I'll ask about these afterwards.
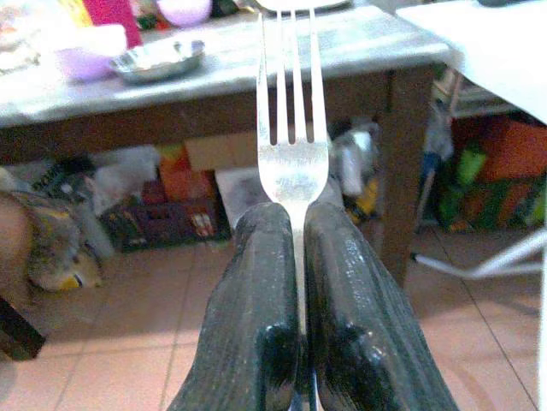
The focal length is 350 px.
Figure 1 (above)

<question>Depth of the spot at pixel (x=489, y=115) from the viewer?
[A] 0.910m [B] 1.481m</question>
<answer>A</answer>
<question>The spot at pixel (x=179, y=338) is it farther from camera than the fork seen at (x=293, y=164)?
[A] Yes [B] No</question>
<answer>A</answer>
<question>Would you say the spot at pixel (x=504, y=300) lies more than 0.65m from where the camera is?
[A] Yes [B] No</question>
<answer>A</answer>
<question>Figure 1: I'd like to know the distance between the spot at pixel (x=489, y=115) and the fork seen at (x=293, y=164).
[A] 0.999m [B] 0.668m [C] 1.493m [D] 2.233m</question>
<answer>A</answer>
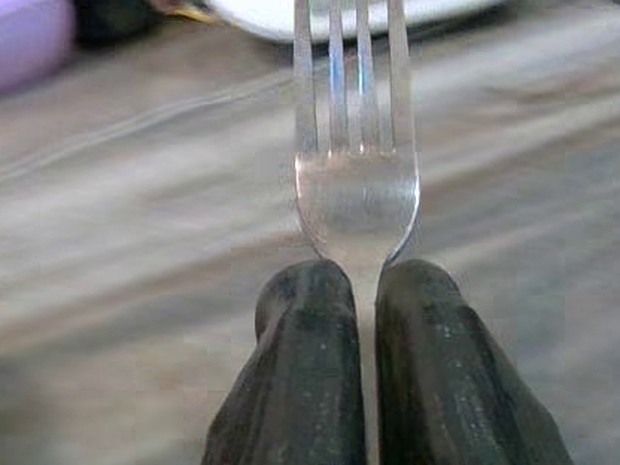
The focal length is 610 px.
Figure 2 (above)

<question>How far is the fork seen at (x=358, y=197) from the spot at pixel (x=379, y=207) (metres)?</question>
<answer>0.005m</answer>
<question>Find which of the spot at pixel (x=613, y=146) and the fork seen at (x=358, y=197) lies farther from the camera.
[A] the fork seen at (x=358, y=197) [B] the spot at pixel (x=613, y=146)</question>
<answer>B</answer>
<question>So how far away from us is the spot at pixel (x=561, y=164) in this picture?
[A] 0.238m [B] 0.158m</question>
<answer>A</answer>
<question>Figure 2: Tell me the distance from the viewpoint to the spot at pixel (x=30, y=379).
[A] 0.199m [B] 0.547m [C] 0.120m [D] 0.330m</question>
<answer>A</answer>
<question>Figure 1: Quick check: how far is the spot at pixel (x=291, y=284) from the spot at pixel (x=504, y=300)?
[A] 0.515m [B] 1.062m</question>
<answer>B</answer>
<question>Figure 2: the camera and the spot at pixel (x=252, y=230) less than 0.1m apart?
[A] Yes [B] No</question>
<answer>B</answer>
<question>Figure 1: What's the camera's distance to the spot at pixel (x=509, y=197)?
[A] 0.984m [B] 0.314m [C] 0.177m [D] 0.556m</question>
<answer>A</answer>
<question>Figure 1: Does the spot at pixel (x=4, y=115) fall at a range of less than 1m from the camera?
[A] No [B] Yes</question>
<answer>B</answer>
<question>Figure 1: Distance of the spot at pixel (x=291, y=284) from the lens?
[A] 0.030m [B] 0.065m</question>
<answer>B</answer>
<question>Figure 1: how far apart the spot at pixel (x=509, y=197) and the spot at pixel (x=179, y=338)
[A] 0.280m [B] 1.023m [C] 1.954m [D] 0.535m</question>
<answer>B</answer>
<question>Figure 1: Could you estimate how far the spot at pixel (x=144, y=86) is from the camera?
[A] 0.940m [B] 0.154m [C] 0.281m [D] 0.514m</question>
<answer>D</answer>
